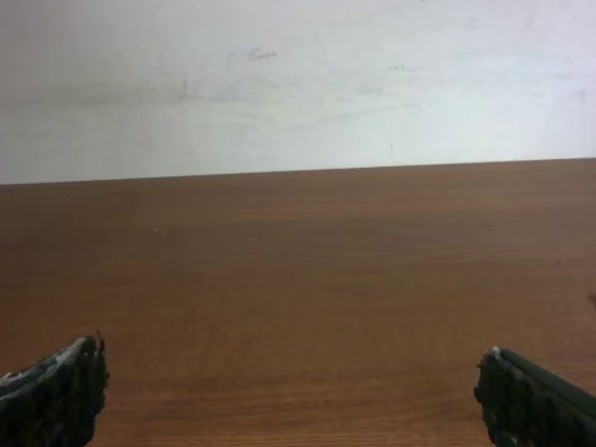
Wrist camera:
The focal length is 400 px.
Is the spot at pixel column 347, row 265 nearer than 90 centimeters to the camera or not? yes
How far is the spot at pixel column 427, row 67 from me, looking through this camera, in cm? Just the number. 54.9
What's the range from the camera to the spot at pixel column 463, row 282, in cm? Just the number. 37.8
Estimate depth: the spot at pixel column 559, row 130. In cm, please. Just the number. 59.3
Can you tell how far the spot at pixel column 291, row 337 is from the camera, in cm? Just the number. 32.9
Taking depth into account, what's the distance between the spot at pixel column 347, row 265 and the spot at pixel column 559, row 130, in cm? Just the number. 42.4
